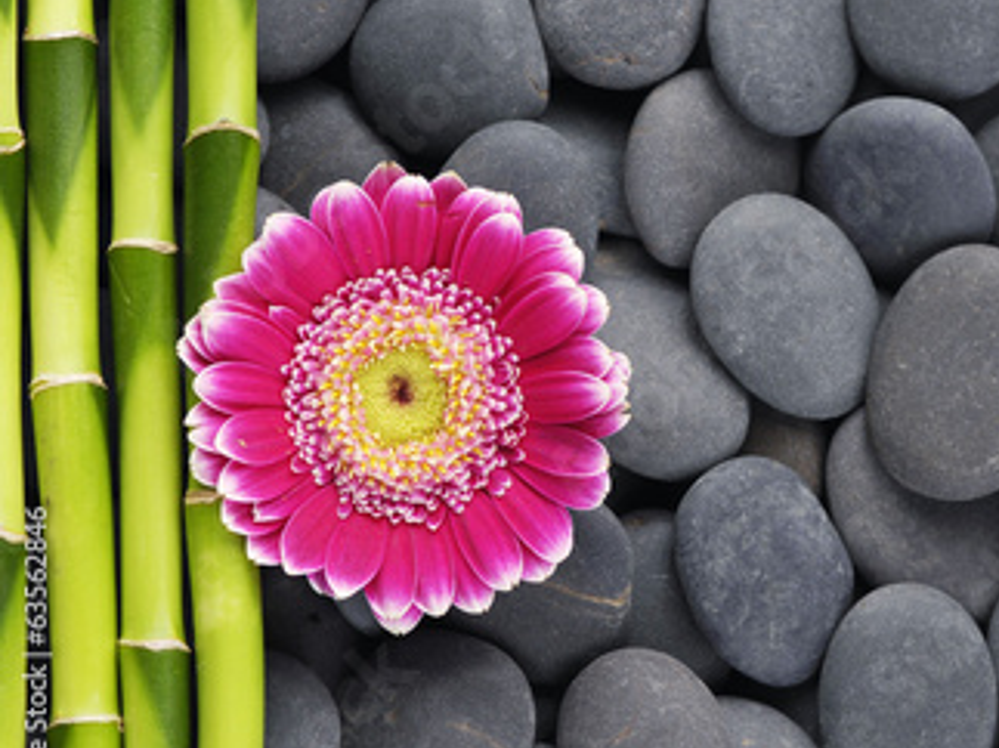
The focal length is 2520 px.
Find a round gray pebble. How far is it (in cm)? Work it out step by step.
Pixel: (963, 375)
Edge pixels: (938, 496), (988, 245)
Apparent size = sqrt((988 - 938)^2 + (496 - 245)^2) = 256 px
Physical size: about 5.2 cm
Depth = focal length * physical size / apparent size = 2520 * 5.2 / 256 = 51.2 cm
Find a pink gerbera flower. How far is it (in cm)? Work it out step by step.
Pixel: (403, 394)
Edge pixels: (347, 183), (471, 610)
Apparent size = sqrt((471 - 347)^2 + (610 - 183)^2) = 445 px
Physical size: about 8.4 cm
Depth = focal length * physical size / apparent size = 2520 * 8.4 / 445 = 47.6 cm
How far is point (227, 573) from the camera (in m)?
0.48
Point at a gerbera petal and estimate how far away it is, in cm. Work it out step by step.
Pixel: (409, 224)
Edge pixels: (409, 177), (412, 267)
Apparent size = sqrt((412 - 409)^2 + (267 - 177)^2) = 90 px
Physical size: about 1.7 cm
Depth = focal length * physical size / apparent size = 2520 * 1.7 / 90 = 47.6 cm
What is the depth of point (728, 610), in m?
0.51
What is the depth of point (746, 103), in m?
0.52
